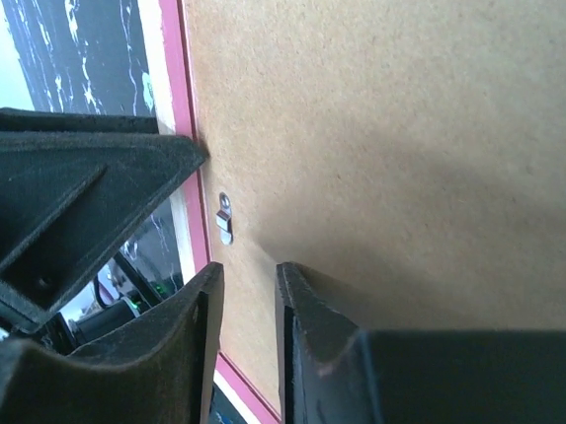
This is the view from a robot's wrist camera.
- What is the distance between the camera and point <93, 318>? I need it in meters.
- 0.368 metres or so.
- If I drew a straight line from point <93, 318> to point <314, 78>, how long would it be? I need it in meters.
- ~0.337 metres
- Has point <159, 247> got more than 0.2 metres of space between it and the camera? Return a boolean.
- true
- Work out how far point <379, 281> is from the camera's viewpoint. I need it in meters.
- Roughly 0.118 metres from the viewpoint.
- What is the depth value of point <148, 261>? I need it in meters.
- About 0.337 metres.
